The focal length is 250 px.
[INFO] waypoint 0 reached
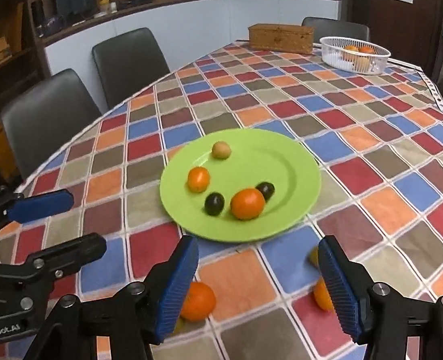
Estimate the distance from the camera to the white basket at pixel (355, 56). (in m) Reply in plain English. The camera's distance to the white basket at pixel (355, 56) comes out to 0.617 metres.
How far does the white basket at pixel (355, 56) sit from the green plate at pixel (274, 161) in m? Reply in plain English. The Euclidean distance from the green plate at pixel (274, 161) to the white basket at pixel (355, 56) measures 0.537 metres.
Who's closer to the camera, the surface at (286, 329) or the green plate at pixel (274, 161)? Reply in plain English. Of the surface at (286, 329) and the green plate at pixel (274, 161), the camera is closer to the surface at (286, 329).
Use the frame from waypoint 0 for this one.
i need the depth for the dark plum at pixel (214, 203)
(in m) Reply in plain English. The range from the camera to the dark plum at pixel (214, 203) is 0.298 metres.
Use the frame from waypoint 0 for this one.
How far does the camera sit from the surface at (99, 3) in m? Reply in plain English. The surface at (99, 3) sits 1.135 metres from the camera.
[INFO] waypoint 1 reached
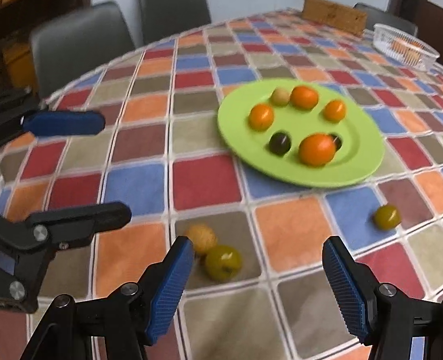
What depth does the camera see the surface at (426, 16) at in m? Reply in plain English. Seen from the camera, the surface at (426, 16) lies at a depth of 1.246 metres.
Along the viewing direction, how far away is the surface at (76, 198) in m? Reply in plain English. The surface at (76, 198) has a depth from the camera of 0.245 metres.
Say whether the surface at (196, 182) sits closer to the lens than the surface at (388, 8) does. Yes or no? yes
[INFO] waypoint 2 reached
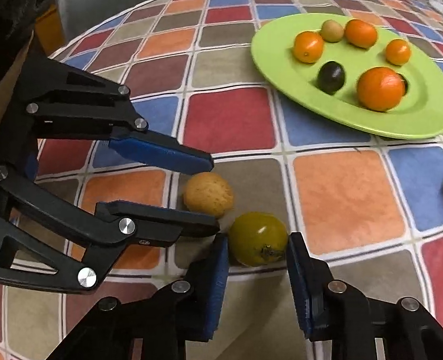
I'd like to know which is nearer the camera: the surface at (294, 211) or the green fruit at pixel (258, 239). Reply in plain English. When the surface at (294, 211) and the green fruit at pixel (258, 239) are compared by distance to the camera, the closer is the green fruit at pixel (258, 239).
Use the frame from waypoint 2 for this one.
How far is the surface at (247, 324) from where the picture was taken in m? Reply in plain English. The surface at (247, 324) is at a depth of 0.114 metres.
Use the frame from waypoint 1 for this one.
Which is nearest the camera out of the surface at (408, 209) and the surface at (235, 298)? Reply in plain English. Of the two, the surface at (408, 209) and the surface at (235, 298), the one nearest the camera is the surface at (235, 298).
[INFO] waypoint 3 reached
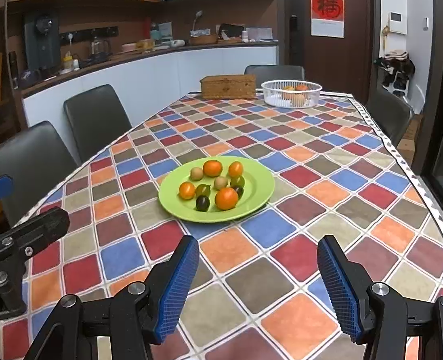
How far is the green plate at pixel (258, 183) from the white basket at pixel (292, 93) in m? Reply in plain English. The estimated distance from the white basket at pixel (292, 93) to the green plate at pixel (258, 183) is 0.581 metres.
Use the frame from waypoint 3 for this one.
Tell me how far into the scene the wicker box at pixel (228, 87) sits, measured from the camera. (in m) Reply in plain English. The picture puts the wicker box at pixel (228, 87) at a depth of 1.098 metres.
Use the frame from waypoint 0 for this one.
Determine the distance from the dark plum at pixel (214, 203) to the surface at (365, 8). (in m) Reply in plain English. In the real scene, the dark plum at pixel (214, 203) and the surface at (365, 8) are separated by 2.344 metres, point to point.
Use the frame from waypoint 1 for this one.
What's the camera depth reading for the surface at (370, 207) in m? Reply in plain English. From where the picture was taken, the surface at (370, 207) is about 0.235 metres away.
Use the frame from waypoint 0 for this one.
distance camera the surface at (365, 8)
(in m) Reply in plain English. The distance from the camera to the surface at (365, 8) is 1.549 metres.
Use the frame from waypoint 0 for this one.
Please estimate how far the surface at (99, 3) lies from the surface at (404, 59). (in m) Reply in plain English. Taking depth into account, the surface at (99, 3) and the surface at (404, 59) are 2.531 metres apart.
